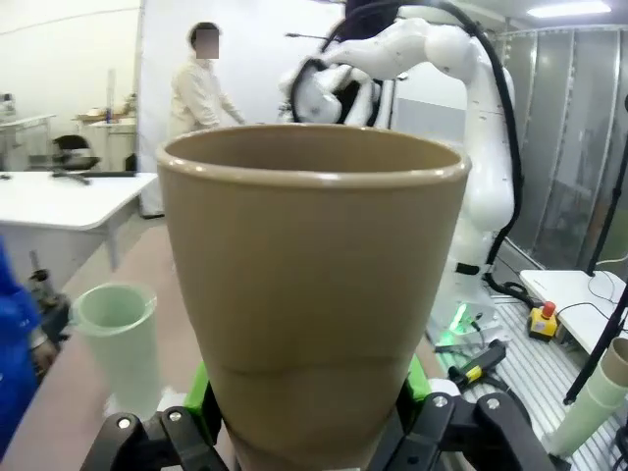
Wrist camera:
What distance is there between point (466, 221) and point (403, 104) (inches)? About 62.3 in apart.
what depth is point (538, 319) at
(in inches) Roughly 31.4 in.
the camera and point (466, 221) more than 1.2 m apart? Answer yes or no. no
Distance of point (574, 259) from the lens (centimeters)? About 242.2 cm.
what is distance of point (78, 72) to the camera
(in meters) Point (78, 72) sits about 3.456 m away.
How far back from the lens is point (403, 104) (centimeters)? About 204.0 cm from the camera.
